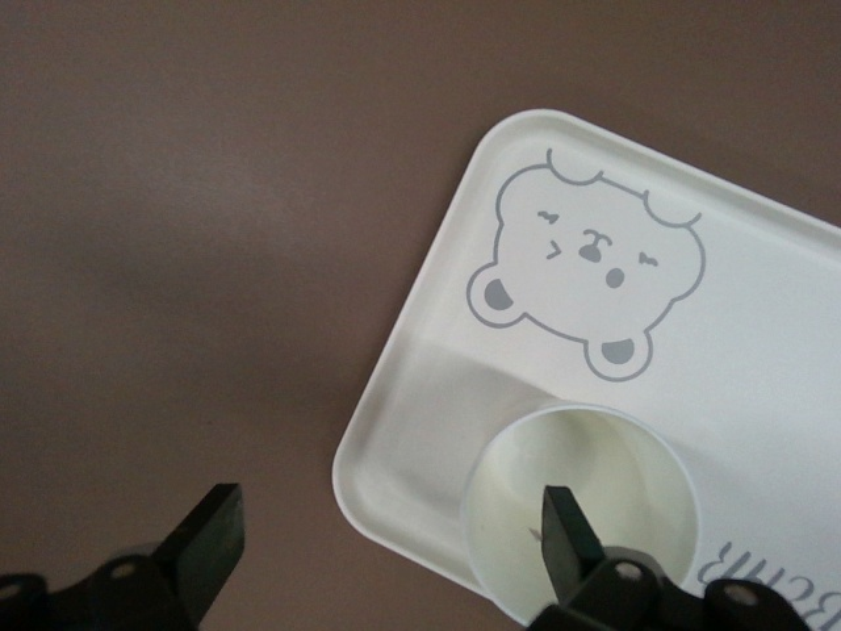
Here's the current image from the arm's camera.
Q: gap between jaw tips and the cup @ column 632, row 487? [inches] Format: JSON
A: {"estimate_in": 4.6}
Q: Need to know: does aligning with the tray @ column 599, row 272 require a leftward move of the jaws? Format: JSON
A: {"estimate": false}
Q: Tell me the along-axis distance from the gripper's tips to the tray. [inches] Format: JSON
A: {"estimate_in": 3.4}
